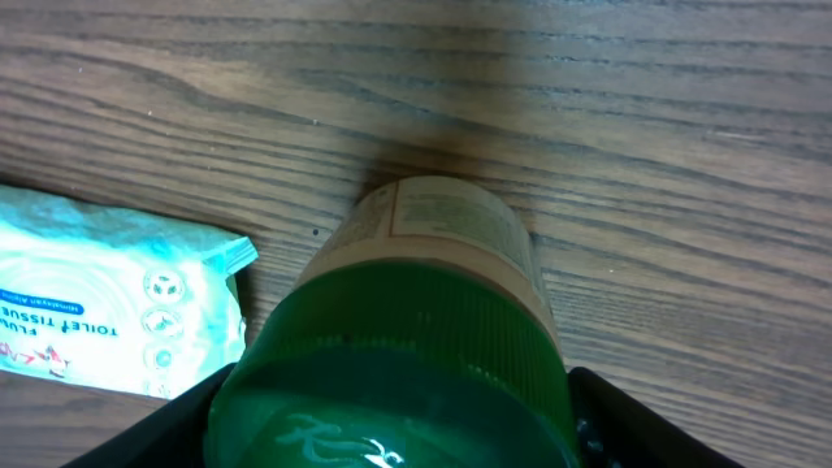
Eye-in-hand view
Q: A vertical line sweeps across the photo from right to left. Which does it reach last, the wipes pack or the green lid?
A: The wipes pack
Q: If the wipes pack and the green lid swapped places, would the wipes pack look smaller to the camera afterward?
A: No
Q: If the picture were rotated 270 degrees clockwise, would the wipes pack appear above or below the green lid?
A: Below
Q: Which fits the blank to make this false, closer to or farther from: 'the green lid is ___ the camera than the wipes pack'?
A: Farther from
